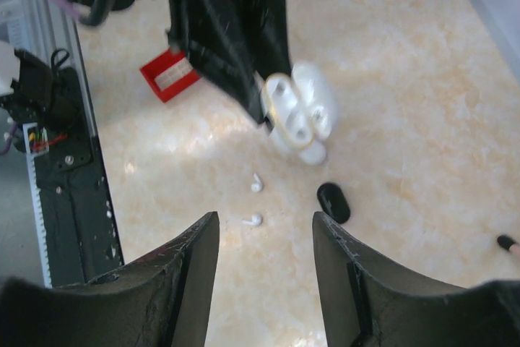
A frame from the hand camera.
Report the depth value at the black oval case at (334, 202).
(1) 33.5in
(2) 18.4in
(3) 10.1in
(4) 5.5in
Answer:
(2)
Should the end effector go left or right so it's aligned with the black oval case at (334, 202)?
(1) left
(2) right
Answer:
(2)
